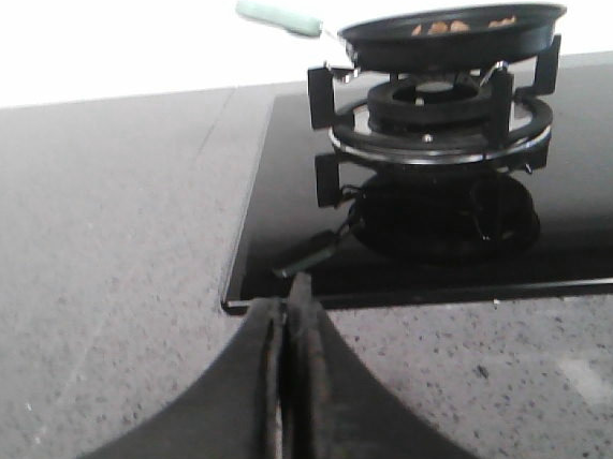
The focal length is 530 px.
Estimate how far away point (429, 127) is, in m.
0.398
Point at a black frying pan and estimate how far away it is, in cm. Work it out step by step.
Position in the image: (452, 47)
Edge pixels: (347, 48), (552, 31)
Span in the image = √((552 - 347)² + (48 - 31)²) = 206 px
True span ≈ 13.8 cm
Distance from the camera = focal length · true span / span in the image = 530 · 13.8 / 206 = 35.5 cm
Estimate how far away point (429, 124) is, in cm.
39.7
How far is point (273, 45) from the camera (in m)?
0.696
